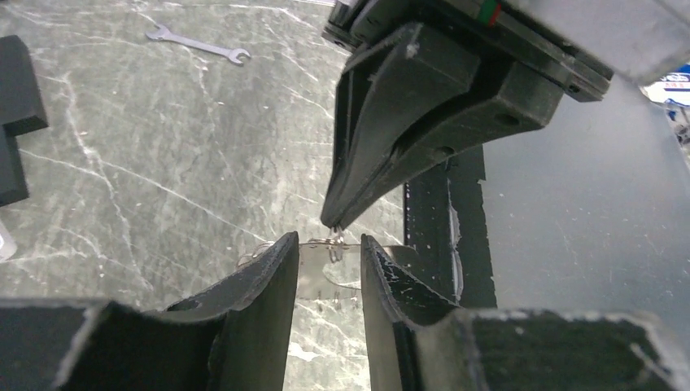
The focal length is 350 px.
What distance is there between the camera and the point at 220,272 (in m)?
0.424

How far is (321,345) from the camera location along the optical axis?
40.4cm

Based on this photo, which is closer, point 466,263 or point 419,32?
point 419,32

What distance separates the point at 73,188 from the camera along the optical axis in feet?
1.456

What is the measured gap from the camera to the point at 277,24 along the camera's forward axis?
61.7cm

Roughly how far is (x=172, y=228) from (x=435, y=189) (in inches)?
14.10

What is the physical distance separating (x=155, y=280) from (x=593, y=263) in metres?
0.582

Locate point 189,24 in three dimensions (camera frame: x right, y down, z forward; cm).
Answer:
(-26.1, -29.4, 59.0)

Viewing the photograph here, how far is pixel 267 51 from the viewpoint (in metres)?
0.586

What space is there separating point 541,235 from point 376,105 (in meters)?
0.475

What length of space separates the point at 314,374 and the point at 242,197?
0.236 m

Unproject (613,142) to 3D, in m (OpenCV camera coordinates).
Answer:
(0.464, -0.094, 0.599)

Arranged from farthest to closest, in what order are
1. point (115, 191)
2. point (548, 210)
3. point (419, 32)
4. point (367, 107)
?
point (548, 210), point (115, 191), point (367, 107), point (419, 32)

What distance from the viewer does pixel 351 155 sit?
14.9cm

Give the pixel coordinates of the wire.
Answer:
(336, 237)

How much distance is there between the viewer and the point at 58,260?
0.405m

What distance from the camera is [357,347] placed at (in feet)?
1.340

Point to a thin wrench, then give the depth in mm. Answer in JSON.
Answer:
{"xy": [198, 45], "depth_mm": 570}

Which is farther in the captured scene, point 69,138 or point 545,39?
point 69,138
